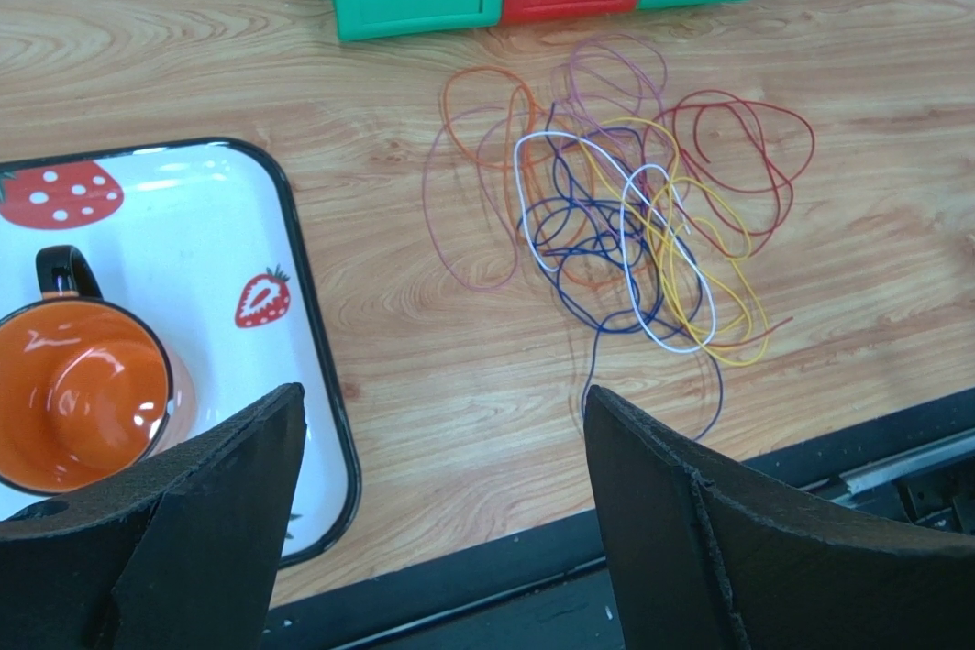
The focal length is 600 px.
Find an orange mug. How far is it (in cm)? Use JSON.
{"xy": [65, 395], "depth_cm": 32.9}
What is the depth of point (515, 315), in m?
0.42
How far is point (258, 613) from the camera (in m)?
0.11
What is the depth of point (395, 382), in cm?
39.1
